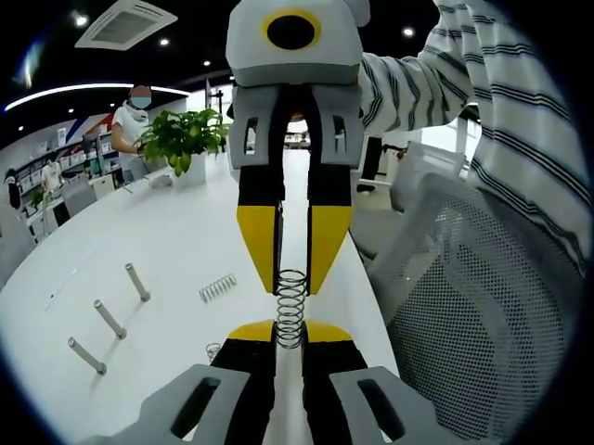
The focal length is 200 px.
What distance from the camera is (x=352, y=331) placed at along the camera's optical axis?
0.609 ft

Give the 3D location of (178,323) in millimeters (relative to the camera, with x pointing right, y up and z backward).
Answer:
(-133, -108, -184)

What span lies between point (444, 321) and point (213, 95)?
7.884 ft

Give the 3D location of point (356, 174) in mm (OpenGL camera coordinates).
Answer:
(35, 30, -100)

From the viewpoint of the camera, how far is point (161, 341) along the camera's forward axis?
156mm

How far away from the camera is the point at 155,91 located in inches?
136.02

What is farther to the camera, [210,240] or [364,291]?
[210,240]

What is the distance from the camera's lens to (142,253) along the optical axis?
0.299 metres

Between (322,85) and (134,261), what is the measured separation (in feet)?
1.276

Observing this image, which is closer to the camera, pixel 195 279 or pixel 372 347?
pixel 372 347

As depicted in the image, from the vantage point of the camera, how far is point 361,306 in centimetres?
21.6

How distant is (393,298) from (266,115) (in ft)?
0.834

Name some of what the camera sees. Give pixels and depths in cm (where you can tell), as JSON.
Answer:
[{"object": "mesh office chair", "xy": [463, 307]}, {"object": "loose spring", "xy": [217, 287], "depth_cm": 23.4}, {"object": "pins", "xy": [109, 318]}]

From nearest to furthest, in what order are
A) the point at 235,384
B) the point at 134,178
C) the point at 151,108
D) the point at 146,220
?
the point at 235,384 < the point at 146,220 < the point at 134,178 < the point at 151,108

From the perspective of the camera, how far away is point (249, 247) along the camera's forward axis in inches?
3.84

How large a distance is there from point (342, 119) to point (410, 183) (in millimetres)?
1196

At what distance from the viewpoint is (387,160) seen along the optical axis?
151.16 inches

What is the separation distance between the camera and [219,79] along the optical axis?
4071 mm
